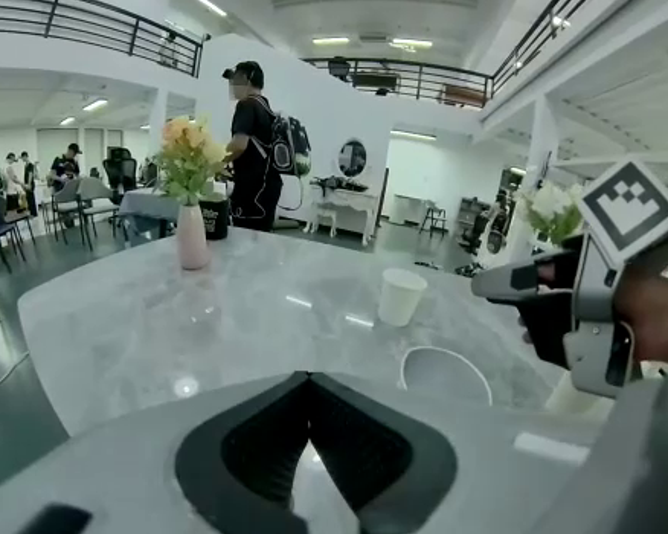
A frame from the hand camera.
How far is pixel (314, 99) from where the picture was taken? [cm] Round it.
It's 283 centimeters away.
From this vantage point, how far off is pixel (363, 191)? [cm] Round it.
I'd estimate 293 centimeters.
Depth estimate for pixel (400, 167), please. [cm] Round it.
The camera is 432 centimeters from pixel (400, 167).
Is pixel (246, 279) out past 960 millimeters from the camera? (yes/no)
No
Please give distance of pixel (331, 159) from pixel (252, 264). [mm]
That's roughly 3024 millimeters.
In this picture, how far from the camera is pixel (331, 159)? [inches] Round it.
I'd estimate 121 inches.
